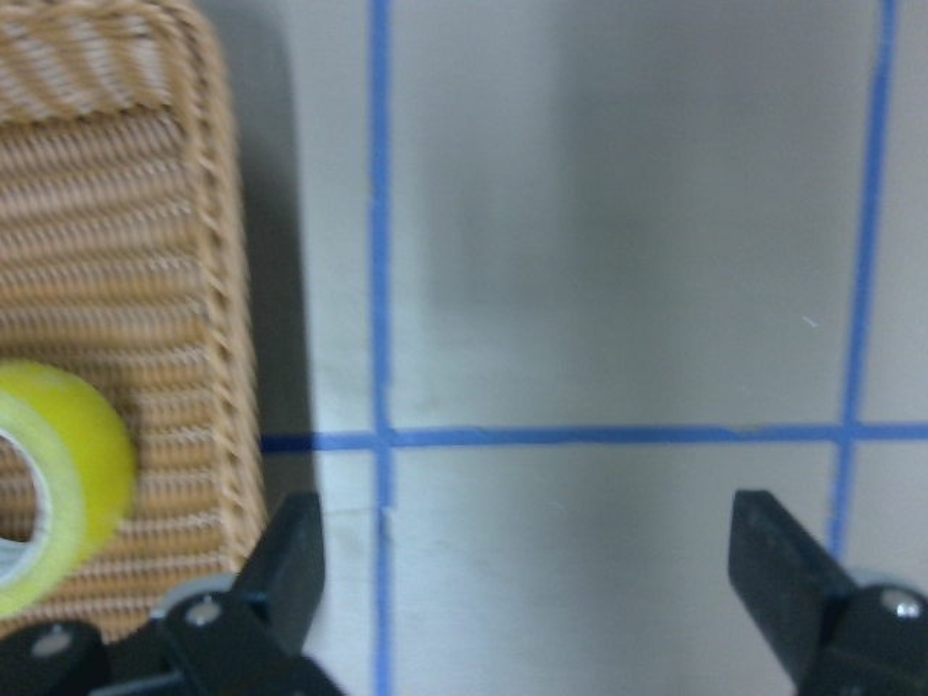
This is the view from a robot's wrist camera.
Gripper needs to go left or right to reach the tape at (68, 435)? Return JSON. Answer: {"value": "left"}
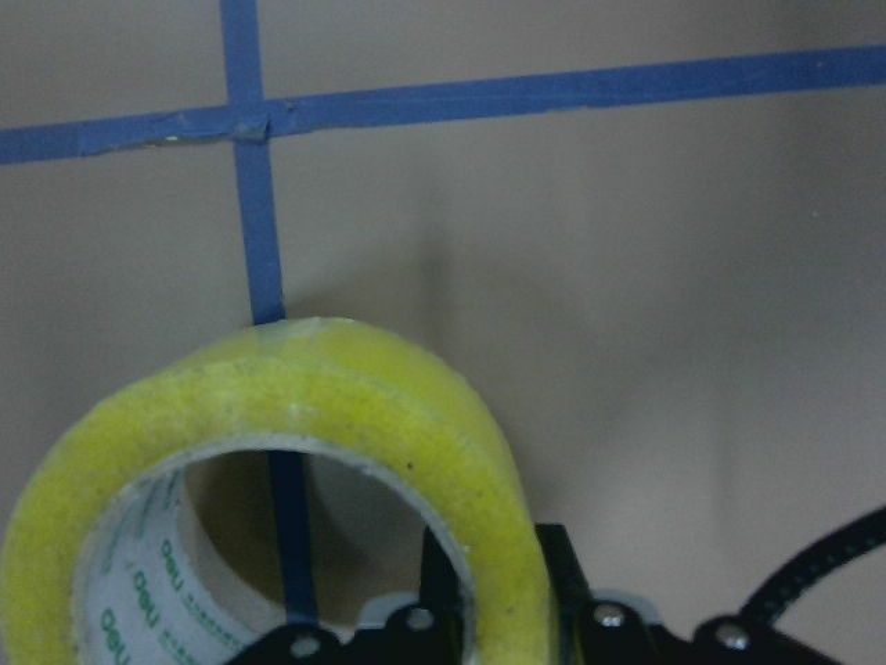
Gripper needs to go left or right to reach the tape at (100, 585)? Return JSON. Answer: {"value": "left"}
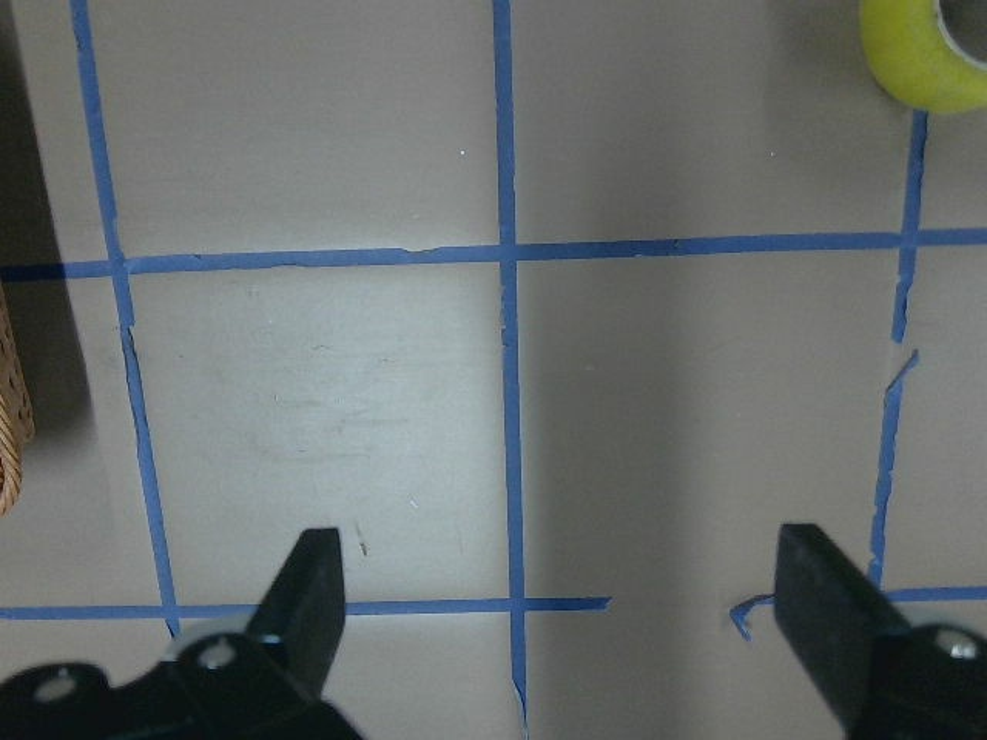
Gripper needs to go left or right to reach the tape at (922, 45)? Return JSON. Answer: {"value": "right"}
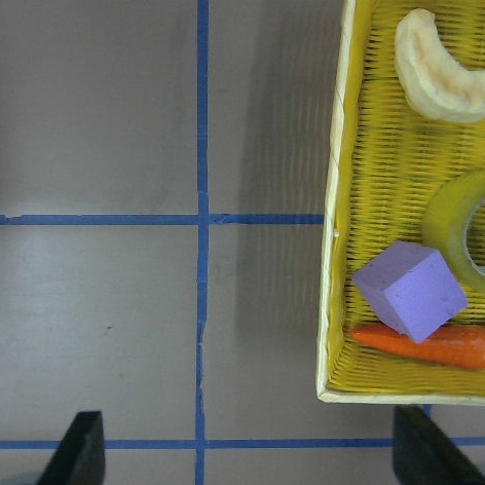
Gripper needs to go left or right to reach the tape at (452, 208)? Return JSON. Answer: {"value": "right"}
